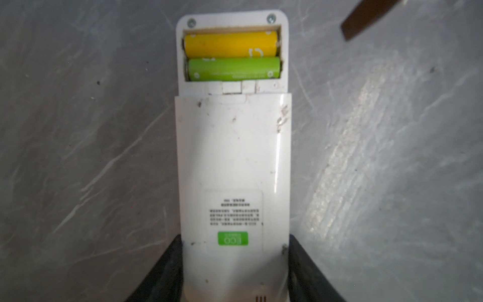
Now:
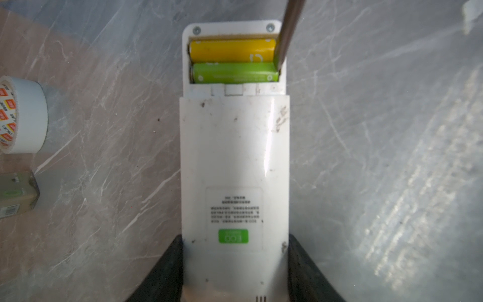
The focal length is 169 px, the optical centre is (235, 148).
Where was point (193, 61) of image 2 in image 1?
moved
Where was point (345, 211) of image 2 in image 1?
[312, 167]
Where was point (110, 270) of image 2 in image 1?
[38, 285]
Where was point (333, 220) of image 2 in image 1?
[303, 176]
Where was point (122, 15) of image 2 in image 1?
out of view
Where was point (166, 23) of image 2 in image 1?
out of view
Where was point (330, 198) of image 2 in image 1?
[300, 157]
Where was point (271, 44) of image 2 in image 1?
moved
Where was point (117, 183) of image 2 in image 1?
[39, 171]
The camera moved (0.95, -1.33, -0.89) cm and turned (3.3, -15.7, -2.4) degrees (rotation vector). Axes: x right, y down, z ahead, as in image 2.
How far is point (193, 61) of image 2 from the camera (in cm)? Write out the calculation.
Same point in image 1: it moved, so can't triangulate
Depth: about 8.7 cm
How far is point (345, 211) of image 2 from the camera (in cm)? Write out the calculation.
Same point in image 1: (312, 167)
Lens distortion: small
Corrected for the turn = (312, 167) rotated by (-3.3, 15.7, 2.4) degrees = (378, 187)
Shift in x = 378 - 345 = 33 px
Pixels from centre = 378 - 235 = 143 px
Depth = (focal length * move right - pixels from centre * move ahead) / shift = (169 * 0.95 - 143 * (-0.89)) / 33 = (160.55 - (-127.27)) / 33 = 287.82 / 33 = 8.7 cm
